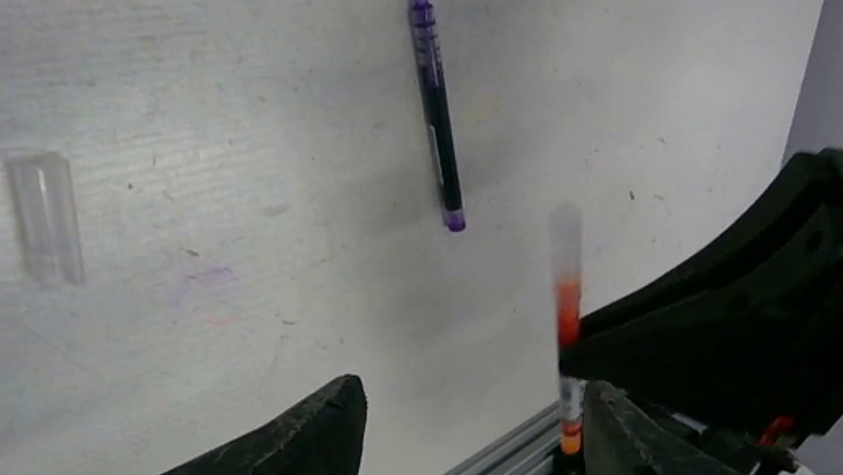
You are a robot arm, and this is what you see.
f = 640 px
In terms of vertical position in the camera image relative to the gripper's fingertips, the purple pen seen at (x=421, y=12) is further up.
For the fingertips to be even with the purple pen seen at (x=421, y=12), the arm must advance 0.188 metres.
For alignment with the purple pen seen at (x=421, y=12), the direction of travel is left.
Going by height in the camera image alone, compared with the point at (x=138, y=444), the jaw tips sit higher.
